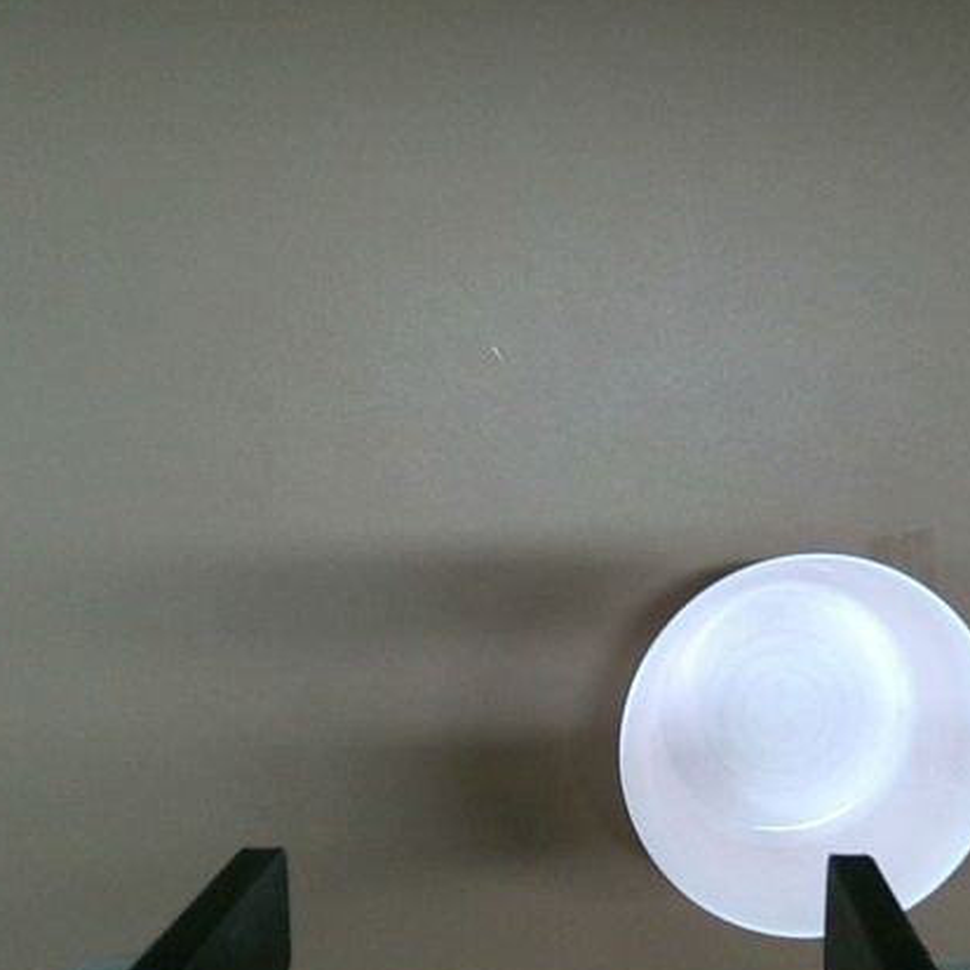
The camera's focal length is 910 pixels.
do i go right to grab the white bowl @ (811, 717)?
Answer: yes
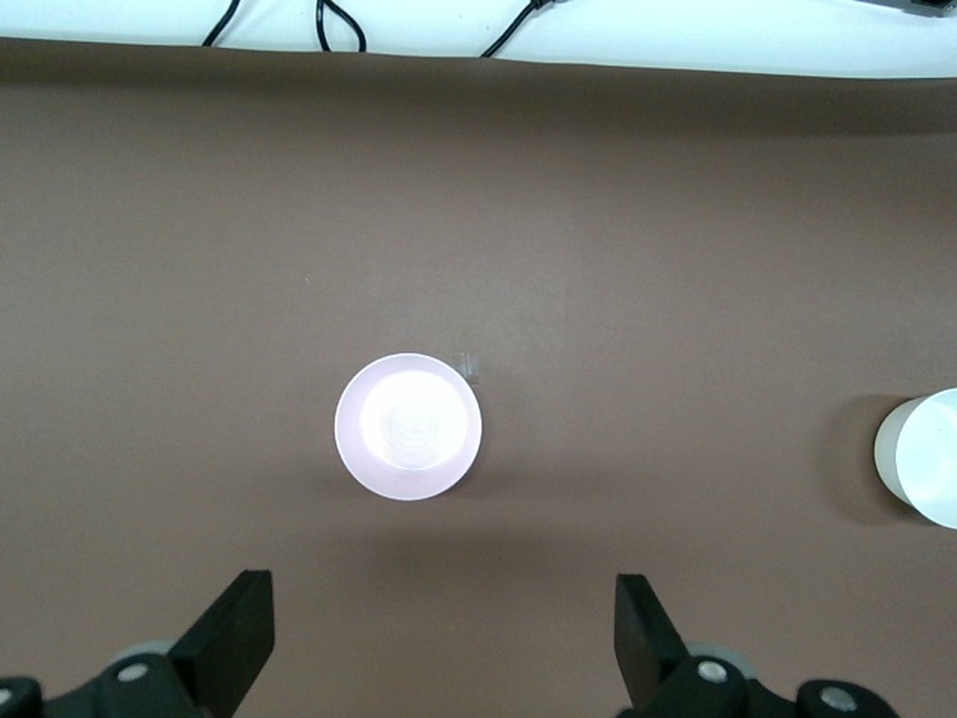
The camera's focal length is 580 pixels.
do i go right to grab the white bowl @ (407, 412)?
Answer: no
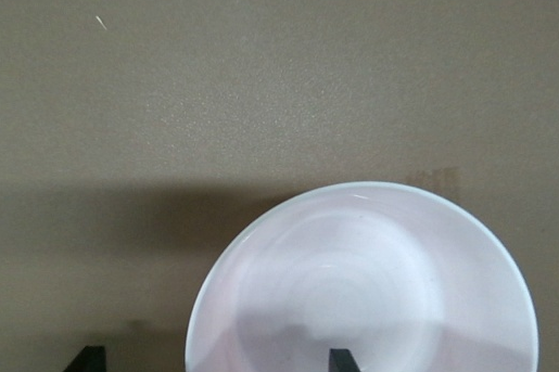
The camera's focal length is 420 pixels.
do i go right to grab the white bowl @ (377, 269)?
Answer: yes
